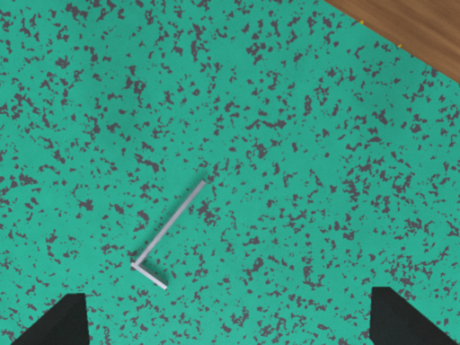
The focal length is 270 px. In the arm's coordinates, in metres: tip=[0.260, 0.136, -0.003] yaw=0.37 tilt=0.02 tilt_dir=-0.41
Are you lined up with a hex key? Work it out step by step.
Hex key: pixel (163, 233)
Where the gripper would land: (227, 261)
Offset right in the picture ≈ -0.032 m
Offset up in the picture ≈ 0.018 m
Picture right, in the arm's axes = (cos(yaw), sin(yaw)) = (cos(0.37), sin(0.37)) = (0.932, 0.362)
Picture up, in the arm's axes = (-sin(yaw), cos(yaw)) = (-0.362, 0.932)
Move = offset right · picture right + offset up · picture up = -0.032 · (0.932, 0.362) + 0.018 · (-0.362, 0.932) = (-0.036, 0.005) m
New position = tip + move = (0.260, 0.136) + (-0.036, 0.005) = (0.224, 0.141) m
Distance to move = √((-0.036)² + 0.005²) = 0.036 m
Lined up (within 0.02 m)? 0.036 ≥ 0.02, so no
